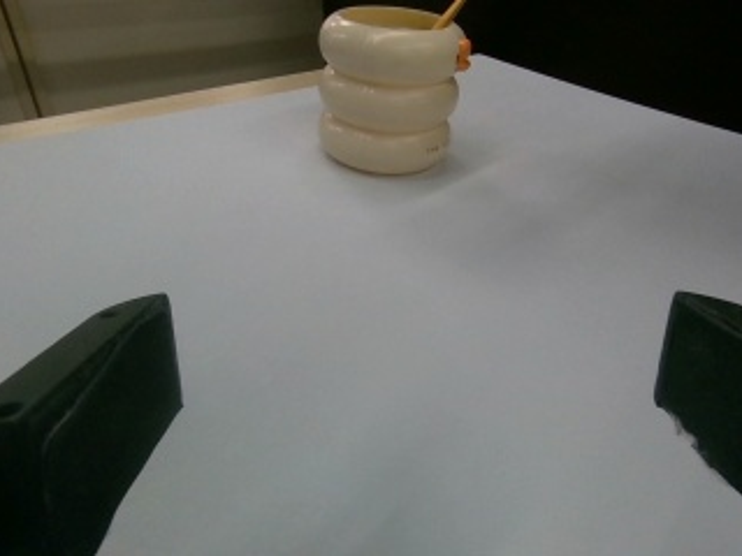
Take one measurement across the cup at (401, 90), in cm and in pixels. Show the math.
Real span: about 9.8 cm
Endpoints: (318, 87), (457, 93)
Span in pixels = sqrt((457 - 318)^2 + (93 - 87)^2) = 139 px
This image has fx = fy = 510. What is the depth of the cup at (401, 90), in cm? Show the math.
Distance from the camera = focal length * real span / span in pixels = 510 * 9.8 / 139 = 36.0 cm
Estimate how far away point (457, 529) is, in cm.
16.9
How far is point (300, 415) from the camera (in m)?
0.201
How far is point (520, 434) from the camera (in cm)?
20.1
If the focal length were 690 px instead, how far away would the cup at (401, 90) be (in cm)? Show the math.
Distance from the camera = focal length * real span / span in pixels = 690 * 9.8 / 139 = 48.6 cm
